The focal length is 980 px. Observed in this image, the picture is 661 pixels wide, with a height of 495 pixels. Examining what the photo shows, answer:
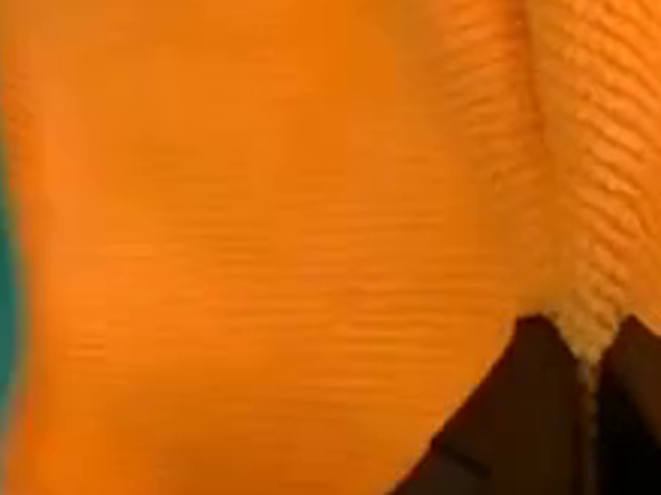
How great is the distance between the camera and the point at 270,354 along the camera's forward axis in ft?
0.40

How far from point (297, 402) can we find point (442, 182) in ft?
0.10

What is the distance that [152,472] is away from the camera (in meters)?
0.13

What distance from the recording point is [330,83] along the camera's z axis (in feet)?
0.40

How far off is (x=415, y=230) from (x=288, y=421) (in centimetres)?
2.8

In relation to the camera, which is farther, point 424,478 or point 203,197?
point 203,197

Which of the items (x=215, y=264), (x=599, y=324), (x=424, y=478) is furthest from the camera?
(x=215, y=264)

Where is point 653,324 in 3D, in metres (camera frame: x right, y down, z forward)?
(0.036, 0.009, 0.105)

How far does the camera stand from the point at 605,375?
0.09 m

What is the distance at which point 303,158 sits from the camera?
0.12m

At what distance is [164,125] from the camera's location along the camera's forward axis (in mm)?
128

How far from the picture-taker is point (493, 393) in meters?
0.08

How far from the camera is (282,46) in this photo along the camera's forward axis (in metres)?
0.12

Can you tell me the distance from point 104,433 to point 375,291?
3.9 centimetres

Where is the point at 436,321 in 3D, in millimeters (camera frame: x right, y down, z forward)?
(13, 9, 117)

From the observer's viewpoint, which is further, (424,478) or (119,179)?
(119,179)

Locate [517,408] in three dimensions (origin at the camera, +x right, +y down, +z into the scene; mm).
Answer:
(15, 13, 78)

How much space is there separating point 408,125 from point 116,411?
51 mm

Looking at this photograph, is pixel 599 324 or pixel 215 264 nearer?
pixel 599 324

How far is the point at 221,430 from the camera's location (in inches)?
4.90

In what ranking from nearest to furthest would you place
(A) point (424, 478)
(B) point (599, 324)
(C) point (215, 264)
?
(A) point (424, 478), (B) point (599, 324), (C) point (215, 264)

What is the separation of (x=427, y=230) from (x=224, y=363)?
3.0 centimetres
